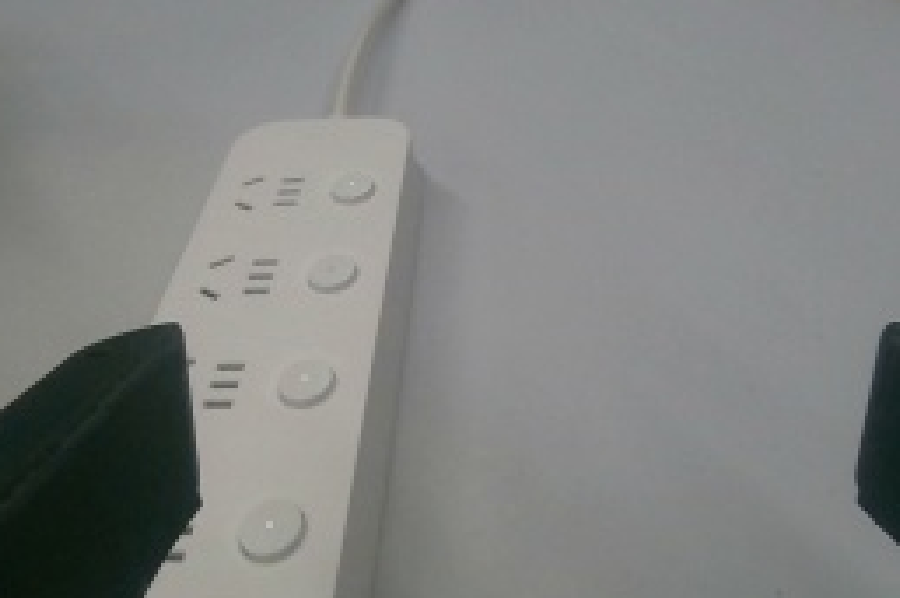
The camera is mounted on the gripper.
The distance between the lens and the round switch at (271, 529) is 6.6 inches.
In reality, the round switch at (271, 529) is 0.6 inches wide.
